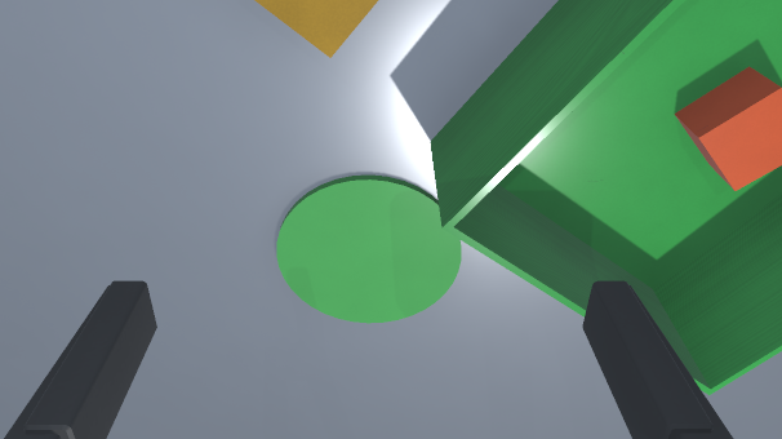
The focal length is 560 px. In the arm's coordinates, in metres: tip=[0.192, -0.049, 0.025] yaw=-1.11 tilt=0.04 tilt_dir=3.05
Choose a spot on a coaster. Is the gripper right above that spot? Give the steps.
Coaster: at (368, 249)
Where the gripper would land: (378, 74)
Gap right in the image ≈ -0.004 m
Gap up in the image ≈ -0.087 m
Image right, in the arm's axes = (cos(yaw), sin(yaw)) = (cos(-1.11), sin(-1.11)) = (0.445, -0.896)
Image up, in the arm's axes = (-sin(yaw), cos(yaw)) = (0.896, 0.445)
Move = gap right × image right + gap up × image up = -0.004 × (0.445, -0.896) + (-0.087) × (0.896, 0.445) = (-0.080, -0.035) m
Goal = tip + move = (0.192, -0.049) + (-0.080, -0.035) = (0.112, -0.084) m
Length of the move = √((-0.080)² + (-0.035)²) = 0.087 m
Lined up (within 0.02 m)? 0.087 ≥ 0.02, so no
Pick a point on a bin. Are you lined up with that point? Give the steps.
Bin: at (629, 133)
Where the gripper would land: (378, 74)
Gap right in the image ≈ 0.104 m
Gap up in the image ≈ -0.025 m
Image right, in the arm's axes = (cos(yaw), sin(yaw)) = (cos(-1.11), sin(-1.11)) = (0.445, -0.896)
Image up, in the arm's axes = (-sin(yaw), cos(yaw)) = (0.896, 0.445)
Move = gap right × image right + gap up × image up = 0.104 × (0.445, -0.896) + (-0.025) × (0.896, 0.445) = (0.024, -0.104) m
Goal = tip + move = (0.192, -0.049) + (0.024, -0.104) = (0.216, -0.153) m
Length of the move = √(0.024² + (-0.104)²) = 0.107 m
Lined up (within 0.02 m)? 0.107 ≥ 0.02, so no
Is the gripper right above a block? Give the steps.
Block: at (741, 127)
Where the gripper would land: (378, 74)
Gap right in the image ≈ 0.134 m
Gap up in the image ≈ -0.011 m
Image right, in the arm's axes = (cos(yaw), sin(yaw)) = (cos(-1.11), sin(-1.11)) = (0.445, -0.896)
Image up, in the arm's axes = (-sin(yaw), cos(yaw)) = (0.896, 0.445)
Move = gap right × image right + gap up × image up = 0.134 × (0.445, -0.896) + (-0.011) × (0.896, 0.445) = (0.050, -0.125) m
Goal = tip + move = (0.192, -0.049) + (0.050, -0.125) = (0.242, -0.174) m
Length of the move = √(0.050² + (-0.125)²) = 0.135 m
Lined up (within 0.02 m)? 0.135 ≥ 0.02, so no
